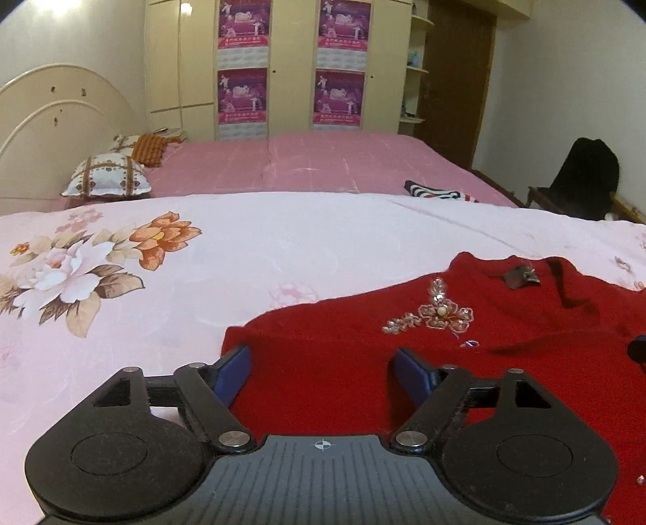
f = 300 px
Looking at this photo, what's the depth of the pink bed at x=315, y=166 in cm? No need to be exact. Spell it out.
One hundred eight centimetres
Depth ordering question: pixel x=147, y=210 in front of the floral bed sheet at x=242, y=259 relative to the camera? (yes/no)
No
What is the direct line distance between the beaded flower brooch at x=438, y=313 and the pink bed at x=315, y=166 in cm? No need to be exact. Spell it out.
One hundred centimetres
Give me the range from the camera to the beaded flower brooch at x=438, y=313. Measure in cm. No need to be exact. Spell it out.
Nineteen centimetres
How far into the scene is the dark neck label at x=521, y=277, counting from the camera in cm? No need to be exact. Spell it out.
Twenty-two centimetres
